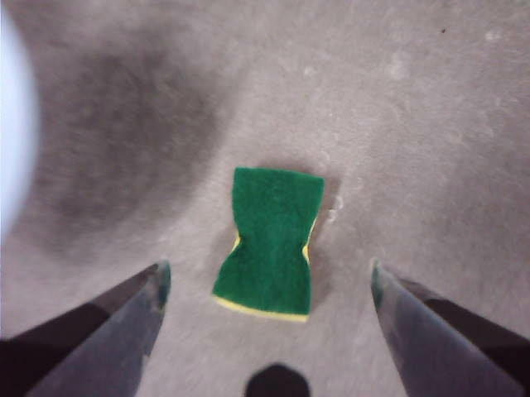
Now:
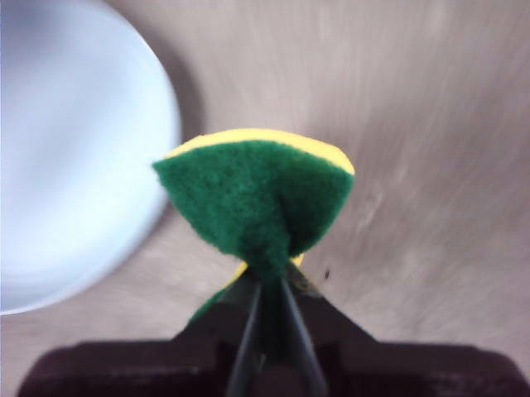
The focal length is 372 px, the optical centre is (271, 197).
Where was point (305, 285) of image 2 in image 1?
on the gripper
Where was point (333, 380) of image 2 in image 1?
on the gripper
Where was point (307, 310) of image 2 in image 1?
on the gripper
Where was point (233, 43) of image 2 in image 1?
[238, 87]
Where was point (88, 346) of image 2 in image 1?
on the gripper
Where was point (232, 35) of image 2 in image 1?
[238, 81]
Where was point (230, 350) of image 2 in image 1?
on the gripper
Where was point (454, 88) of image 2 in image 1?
[402, 128]
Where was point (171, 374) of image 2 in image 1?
on the gripper
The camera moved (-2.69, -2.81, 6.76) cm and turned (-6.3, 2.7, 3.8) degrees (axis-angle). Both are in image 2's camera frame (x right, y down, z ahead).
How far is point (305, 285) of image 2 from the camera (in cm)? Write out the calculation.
Match in image 1: it moves with the camera, so can't triangulate
Estimated depth ≈ 10.9 cm
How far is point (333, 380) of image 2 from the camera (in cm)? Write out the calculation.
Match in image 1: it moves with the camera, so can't triangulate
Estimated depth ≈ 6.2 cm
